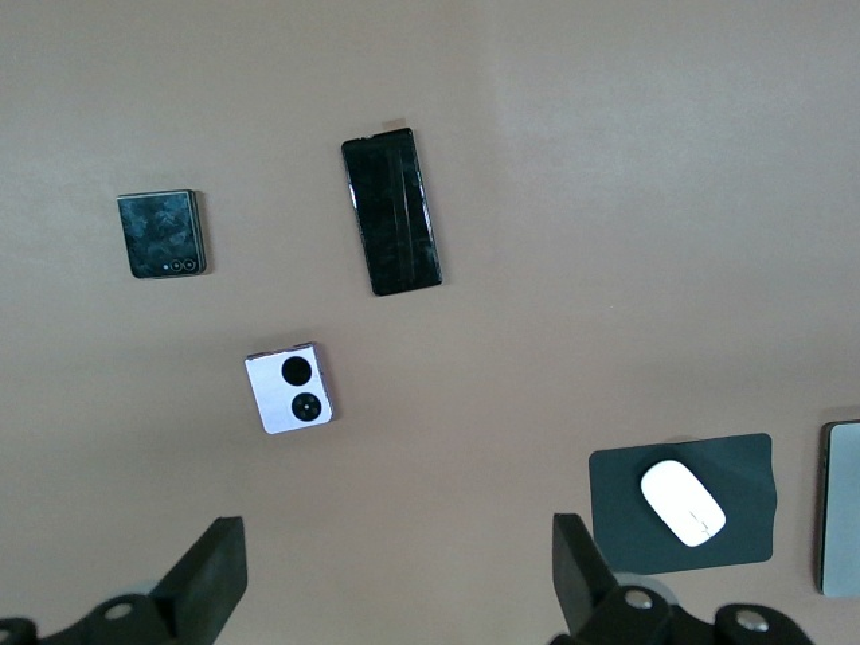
Q: If the robot moves its gripper to the right, does the gripper move away from the slab at (x=391, y=212)? Return a boolean.
A: true
Q: Horizontally in the image, which side of the lilac flip at (x=290, y=391) is the gripper on?
A: right
Q: To get to the slab at (x=391, y=212), what vertical direction in the photo does the lilac flip at (x=290, y=391) need to move in?
A: up
Q: Does 20 centimetres of forward motion undershoot the slab at (x=391, y=212), in terms of where the gripper's fingertips end up? Return a boolean.
A: true
